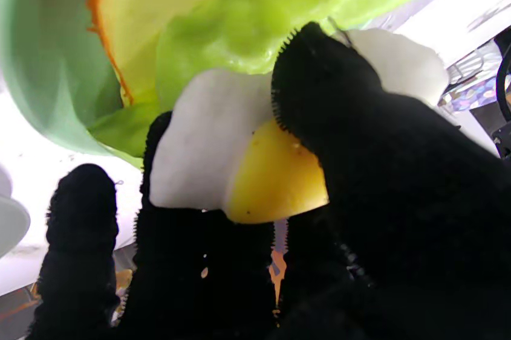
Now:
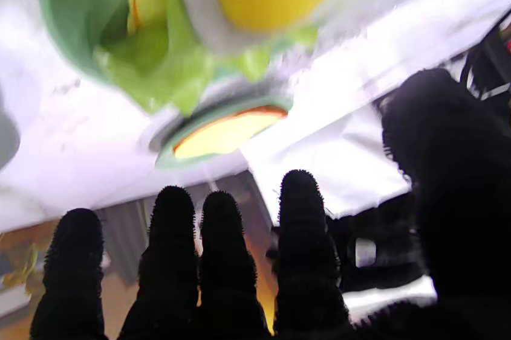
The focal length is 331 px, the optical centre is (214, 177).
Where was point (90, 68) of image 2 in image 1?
[86, 146]
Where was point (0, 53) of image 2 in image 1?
out of view
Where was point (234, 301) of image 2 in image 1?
on the gripper
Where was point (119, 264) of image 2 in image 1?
hidden
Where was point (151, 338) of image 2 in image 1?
on the gripper
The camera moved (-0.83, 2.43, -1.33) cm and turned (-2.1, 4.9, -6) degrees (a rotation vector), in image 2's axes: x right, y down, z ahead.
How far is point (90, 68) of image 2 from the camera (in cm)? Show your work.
Same point in image 1: (86, 146)
Lens distortion: small
Corrected for the turn = (86, 146) rotated by (2.1, -4.9, 6) degrees = (56, 117)
Shift in y = 117 - 68 = 49 px
Pixels from centre = 117 - 177 = -60 px
Depth = (focal length * move down - pixels from centre * move ahead) / shift = (331 * 2.43 - (-60) * (-1.33)) / 49 = (804.33 - 79.8) / 49 = 724.53 / 49 = 14.8 cm
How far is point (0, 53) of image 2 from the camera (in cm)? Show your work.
Same point in image 1: out of view, so can't triangulate
Estimated depth ~ 14.4 cm
